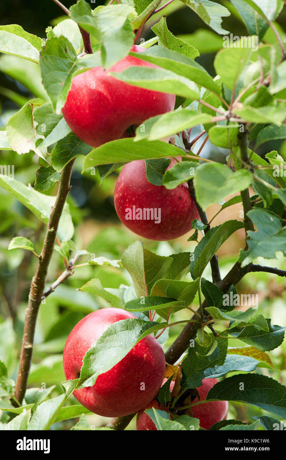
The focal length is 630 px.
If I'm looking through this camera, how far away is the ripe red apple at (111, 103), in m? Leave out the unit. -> 0.436
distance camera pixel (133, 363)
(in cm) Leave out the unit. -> 48.9
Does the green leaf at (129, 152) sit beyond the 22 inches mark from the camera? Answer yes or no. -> No.
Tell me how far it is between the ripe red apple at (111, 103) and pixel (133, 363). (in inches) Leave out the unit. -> 7.9
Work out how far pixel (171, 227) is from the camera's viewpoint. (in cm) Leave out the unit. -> 53.1
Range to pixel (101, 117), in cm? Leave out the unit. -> 44.2
